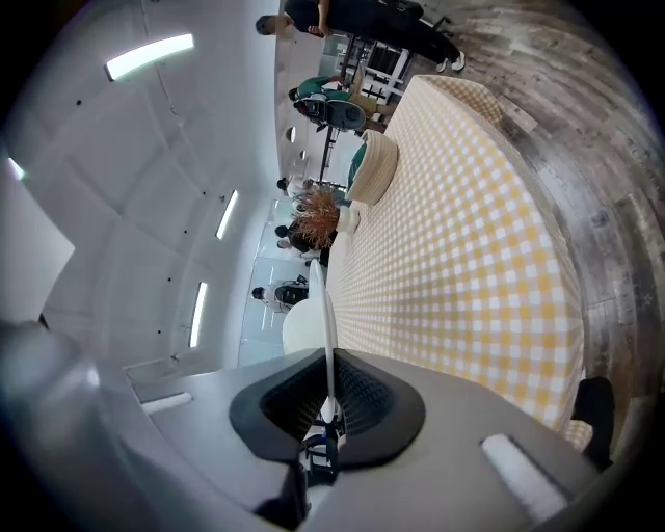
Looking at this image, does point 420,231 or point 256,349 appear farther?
point 256,349

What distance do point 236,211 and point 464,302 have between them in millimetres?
5200

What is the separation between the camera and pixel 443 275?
18.0 centimetres

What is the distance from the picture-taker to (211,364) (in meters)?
2.770

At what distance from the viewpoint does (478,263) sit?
13.1cm

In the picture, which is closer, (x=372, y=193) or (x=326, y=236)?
(x=372, y=193)

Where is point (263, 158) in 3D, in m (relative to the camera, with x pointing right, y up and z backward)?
(-1.722, 2.741, -3.201)

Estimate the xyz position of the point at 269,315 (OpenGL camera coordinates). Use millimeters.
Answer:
(-1483, -1062, -3429)

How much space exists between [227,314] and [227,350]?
33.43 inches

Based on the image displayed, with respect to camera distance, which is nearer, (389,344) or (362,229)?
(389,344)

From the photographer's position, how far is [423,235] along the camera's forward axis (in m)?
0.228

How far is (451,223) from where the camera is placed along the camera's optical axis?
17.3cm

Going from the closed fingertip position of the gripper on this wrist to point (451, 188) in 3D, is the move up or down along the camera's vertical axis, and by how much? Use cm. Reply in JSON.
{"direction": "up", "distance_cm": 16.5}

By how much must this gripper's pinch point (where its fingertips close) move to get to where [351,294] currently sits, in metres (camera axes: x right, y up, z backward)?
(0.073, -0.037, -0.454)

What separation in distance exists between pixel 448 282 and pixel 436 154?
0.682 feet

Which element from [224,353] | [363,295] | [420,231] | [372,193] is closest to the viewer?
[420,231]

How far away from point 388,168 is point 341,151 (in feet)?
0.442

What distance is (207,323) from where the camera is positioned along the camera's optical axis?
3023mm

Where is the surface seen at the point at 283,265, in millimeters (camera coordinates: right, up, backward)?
(-1269, 107, -3851)

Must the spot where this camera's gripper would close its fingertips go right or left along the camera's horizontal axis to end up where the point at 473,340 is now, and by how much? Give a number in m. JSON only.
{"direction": "right", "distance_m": 0.151}

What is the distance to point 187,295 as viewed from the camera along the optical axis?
263.1 centimetres

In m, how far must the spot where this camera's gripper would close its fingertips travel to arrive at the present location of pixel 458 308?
0.156

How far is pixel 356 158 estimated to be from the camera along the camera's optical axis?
358 millimetres

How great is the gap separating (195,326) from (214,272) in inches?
65.18

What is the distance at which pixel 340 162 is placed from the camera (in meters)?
0.389

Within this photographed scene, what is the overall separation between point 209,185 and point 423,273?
180.39 inches

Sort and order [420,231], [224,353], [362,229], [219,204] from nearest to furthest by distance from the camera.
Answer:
1. [420,231]
2. [362,229]
3. [224,353]
4. [219,204]
